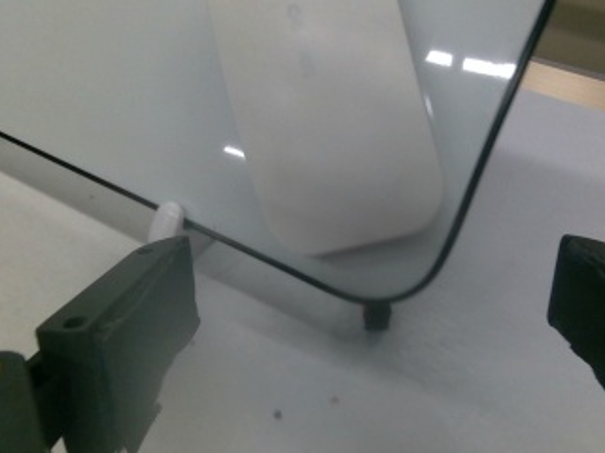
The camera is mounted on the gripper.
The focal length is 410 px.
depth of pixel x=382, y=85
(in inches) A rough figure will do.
Pixel x=382, y=85 sits about 5 in away.
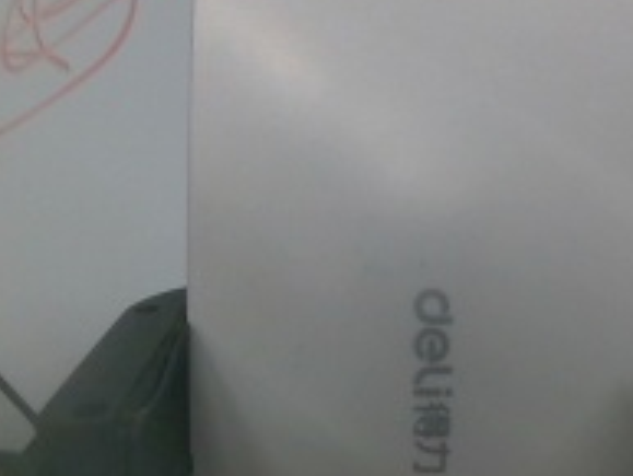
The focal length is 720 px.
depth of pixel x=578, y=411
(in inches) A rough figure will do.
Pixel x=578, y=411 sits about 3 in away.
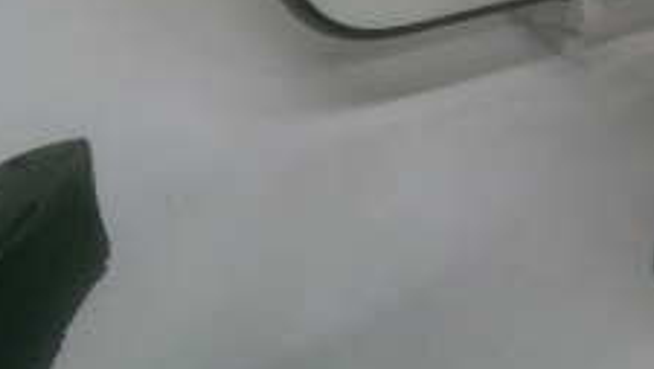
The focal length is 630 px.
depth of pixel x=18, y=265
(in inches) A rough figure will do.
Pixel x=18, y=265 sits about 3 in away.
